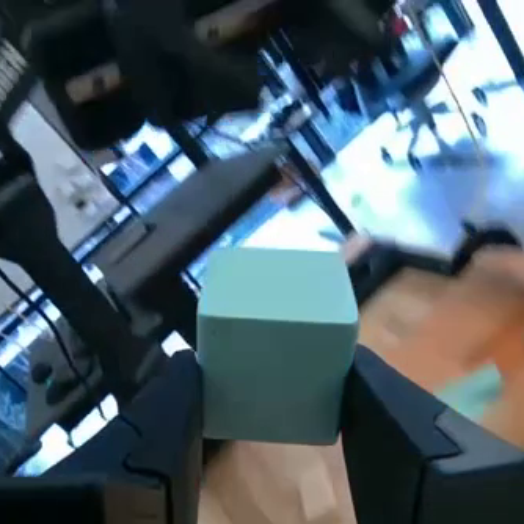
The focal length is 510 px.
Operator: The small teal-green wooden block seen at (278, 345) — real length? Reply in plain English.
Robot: I'd put the small teal-green wooden block seen at (278, 345) at 0.041m.
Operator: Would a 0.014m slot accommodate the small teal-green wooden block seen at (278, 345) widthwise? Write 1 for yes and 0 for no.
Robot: 0
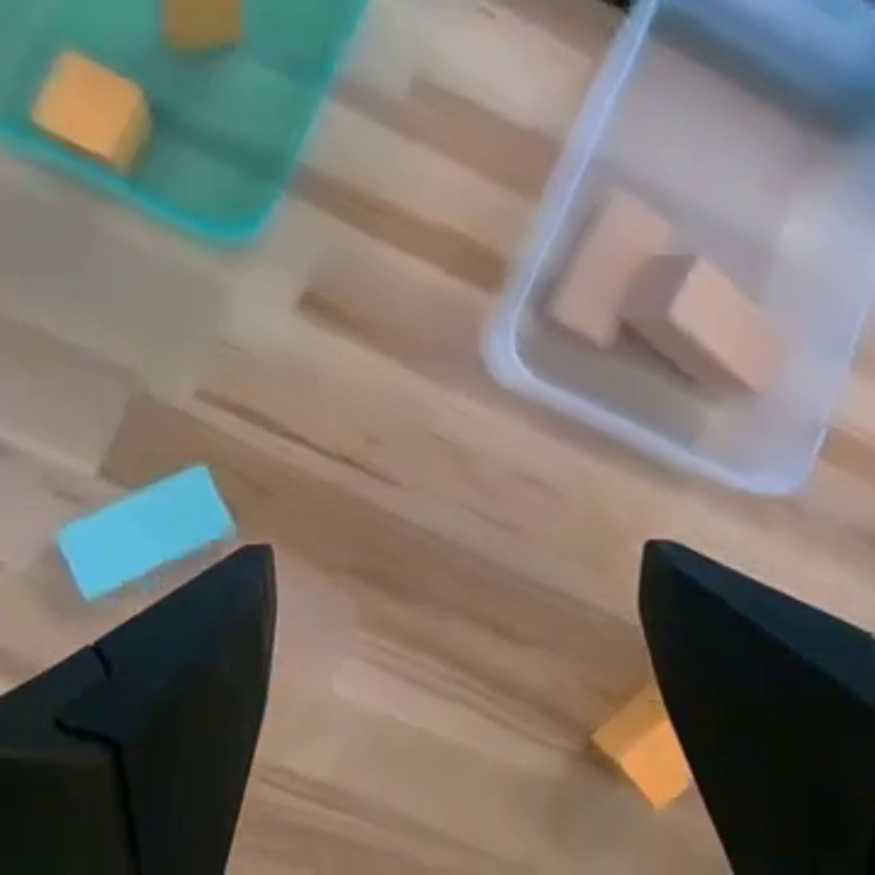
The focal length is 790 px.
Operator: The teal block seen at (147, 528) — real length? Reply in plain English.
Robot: I'd put the teal block seen at (147, 528) at 0.062m.
